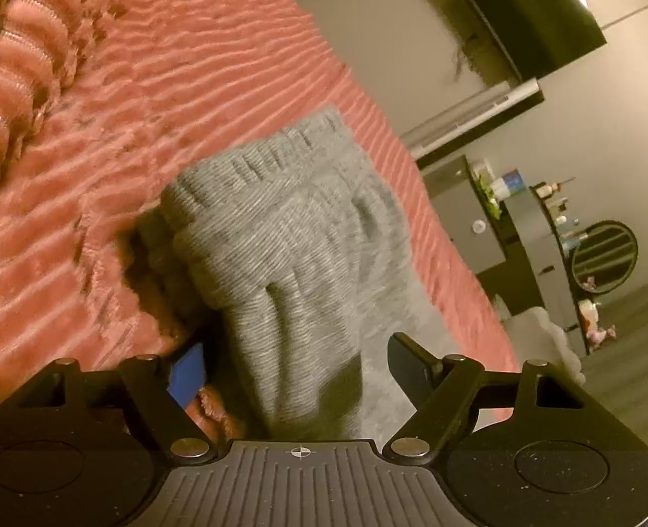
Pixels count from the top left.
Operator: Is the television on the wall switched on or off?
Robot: It looks switched off.
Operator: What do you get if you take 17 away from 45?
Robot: Taking 17 away from 45 leaves 28.
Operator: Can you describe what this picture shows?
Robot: A gripper is over a bed with a ribbed coral cover and a grey knitted garment on it, with a television, a dresser and a round mirror in the tilted background.
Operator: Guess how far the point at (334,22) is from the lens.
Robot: About 1613 millimetres from the camera.
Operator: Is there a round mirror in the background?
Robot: Yes, there is.
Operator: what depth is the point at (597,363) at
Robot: I'd estimate 1557 millimetres.
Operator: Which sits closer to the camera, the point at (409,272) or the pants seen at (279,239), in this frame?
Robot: the pants seen at (279,239)
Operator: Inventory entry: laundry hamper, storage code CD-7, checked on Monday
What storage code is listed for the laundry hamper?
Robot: CD-7
